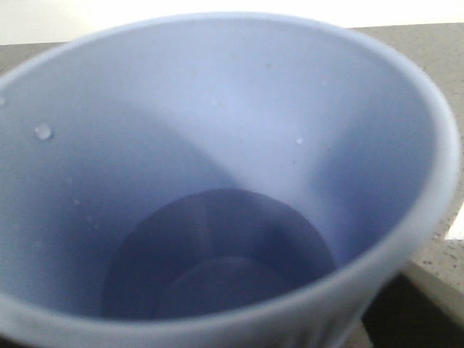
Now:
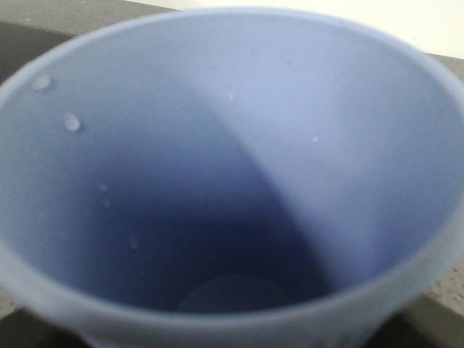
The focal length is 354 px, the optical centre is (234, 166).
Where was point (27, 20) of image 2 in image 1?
out of view
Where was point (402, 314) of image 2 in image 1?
on the gripper
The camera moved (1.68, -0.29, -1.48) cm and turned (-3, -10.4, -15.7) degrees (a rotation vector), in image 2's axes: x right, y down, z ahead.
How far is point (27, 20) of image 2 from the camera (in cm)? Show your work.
Match in image 1: out of view, so can't triangulate
Depth ≈ 38.8 cm
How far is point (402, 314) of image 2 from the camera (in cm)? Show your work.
Match in image 1: it moves with the camera, so can't triangulate
Depth ≈ 6.2 cm
